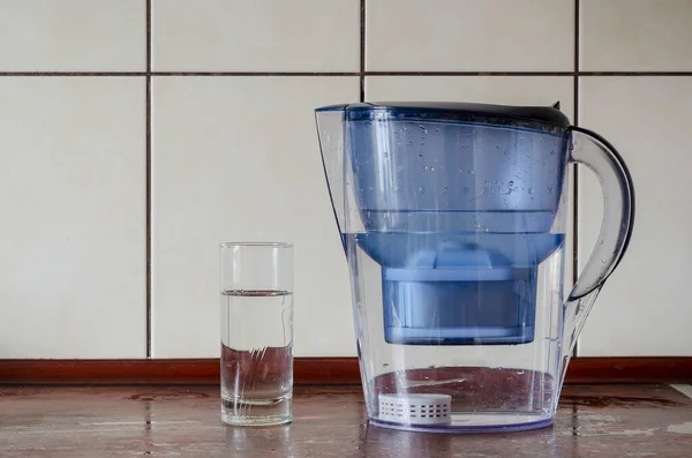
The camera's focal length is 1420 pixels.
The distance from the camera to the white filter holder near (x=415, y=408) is 1117 mm.
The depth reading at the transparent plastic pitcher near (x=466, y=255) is 1117 mm.
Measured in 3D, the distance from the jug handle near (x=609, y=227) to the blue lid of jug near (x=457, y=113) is 158 mm.
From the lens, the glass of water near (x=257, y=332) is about 1150 mm away.
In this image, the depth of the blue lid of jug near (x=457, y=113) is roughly 1110 mm.
